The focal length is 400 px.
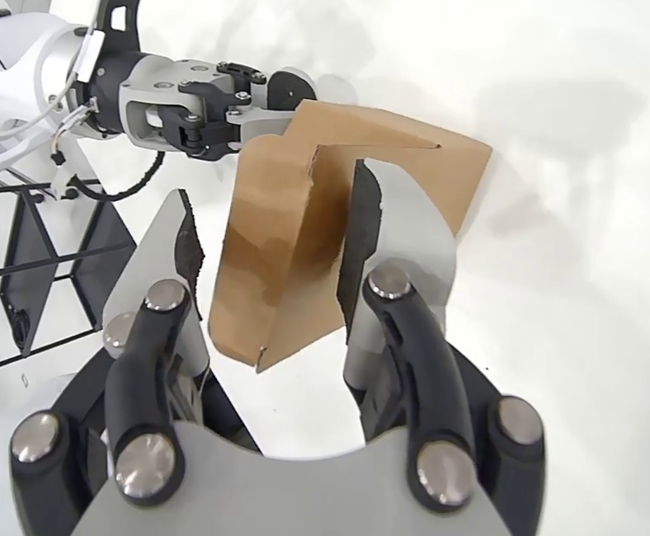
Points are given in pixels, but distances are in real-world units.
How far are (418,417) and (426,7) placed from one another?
24.0 cm

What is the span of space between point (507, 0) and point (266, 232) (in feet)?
0.635

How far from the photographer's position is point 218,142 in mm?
210

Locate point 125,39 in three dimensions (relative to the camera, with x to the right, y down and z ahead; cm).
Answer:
(-12.6, -14.2, 22.0)

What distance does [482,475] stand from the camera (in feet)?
0.237

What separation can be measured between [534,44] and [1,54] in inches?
12.53

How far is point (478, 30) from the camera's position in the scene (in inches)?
8.16

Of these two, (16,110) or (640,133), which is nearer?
(640,133)

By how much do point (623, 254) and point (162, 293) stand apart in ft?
0.731

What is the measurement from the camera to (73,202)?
1.918 meters

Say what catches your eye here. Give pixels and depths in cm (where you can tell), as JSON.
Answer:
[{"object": "carton", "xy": [419, 165]}, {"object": "counter", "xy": [617, 107], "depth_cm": 18.5}]

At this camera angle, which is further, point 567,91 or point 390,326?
point 567,91

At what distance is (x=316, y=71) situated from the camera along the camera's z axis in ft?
0.894

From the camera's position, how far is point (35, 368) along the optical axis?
2308 millimetres

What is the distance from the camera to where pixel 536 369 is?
0.813ft

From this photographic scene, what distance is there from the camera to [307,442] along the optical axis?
381 millimetres

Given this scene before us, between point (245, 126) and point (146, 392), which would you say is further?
point (245, 126)

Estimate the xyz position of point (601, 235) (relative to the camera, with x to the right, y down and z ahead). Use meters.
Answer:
(0.144, -0.016, 0.207)
